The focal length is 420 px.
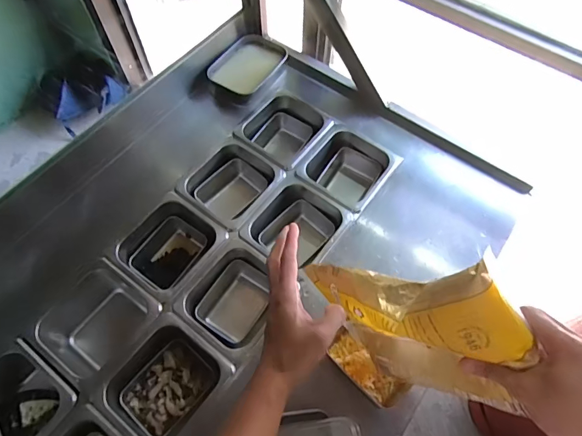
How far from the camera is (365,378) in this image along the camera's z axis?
652mm

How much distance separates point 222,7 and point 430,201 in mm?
1896

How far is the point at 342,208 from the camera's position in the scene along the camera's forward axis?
82.3 centimetres

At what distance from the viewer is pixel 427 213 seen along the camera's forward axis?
2.659 feet

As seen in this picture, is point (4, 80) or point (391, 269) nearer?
point (391, 269)

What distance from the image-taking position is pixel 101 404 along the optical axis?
64.7cm

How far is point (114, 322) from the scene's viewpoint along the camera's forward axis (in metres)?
0.837

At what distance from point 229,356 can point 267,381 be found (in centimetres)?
28.4

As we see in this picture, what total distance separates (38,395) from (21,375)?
4.8 centimetres

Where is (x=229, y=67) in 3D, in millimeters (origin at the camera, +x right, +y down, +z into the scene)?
(-136, -337, 924)

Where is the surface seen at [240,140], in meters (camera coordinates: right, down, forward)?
(-0.107, -0.165, 0.881)

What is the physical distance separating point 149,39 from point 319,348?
5.958 ft

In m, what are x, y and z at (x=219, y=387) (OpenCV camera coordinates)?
(-0.113, 0.270, 0.671)

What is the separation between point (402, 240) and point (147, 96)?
0.648 m

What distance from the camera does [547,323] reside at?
0.401 m

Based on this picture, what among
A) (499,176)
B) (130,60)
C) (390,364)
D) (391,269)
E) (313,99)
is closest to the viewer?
(390,364)

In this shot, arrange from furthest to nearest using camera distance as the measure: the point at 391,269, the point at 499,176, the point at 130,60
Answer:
1. the point at 130,60
2. the point at 499,176
3. the point at 391,269

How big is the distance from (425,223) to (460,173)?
0.165 metres

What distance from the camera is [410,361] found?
21.36 inches

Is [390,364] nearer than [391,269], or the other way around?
[390,364]

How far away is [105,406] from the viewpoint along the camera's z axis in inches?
25.53

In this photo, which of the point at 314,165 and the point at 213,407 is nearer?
the point at 213,407

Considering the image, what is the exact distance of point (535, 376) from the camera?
0.388 meters
